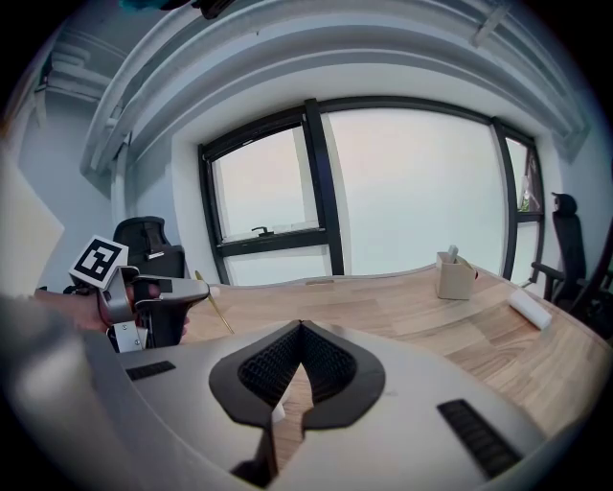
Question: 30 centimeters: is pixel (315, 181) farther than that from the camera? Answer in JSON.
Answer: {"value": true}

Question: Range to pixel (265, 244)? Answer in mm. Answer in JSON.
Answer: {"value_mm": 925}

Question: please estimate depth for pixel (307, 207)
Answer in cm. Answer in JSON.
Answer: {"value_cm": 88.9}

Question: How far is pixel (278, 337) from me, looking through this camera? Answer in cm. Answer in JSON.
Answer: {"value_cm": 8.3}

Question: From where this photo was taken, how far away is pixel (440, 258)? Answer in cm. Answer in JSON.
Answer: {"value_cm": 32.2}

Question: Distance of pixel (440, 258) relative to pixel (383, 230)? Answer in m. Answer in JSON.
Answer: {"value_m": 0.543}

